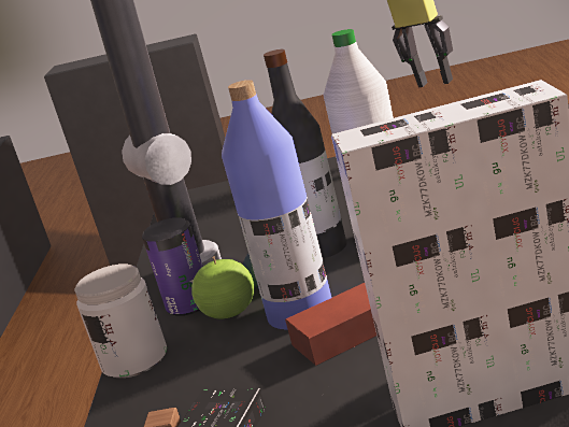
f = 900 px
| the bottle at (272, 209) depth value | 108 cm. |
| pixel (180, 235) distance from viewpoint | 121 cm. |
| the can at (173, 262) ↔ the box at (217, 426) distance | 33 cm. |
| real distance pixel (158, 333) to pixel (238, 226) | 39 cm. |
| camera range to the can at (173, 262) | 121 cm. |
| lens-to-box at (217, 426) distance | 93 cm. |
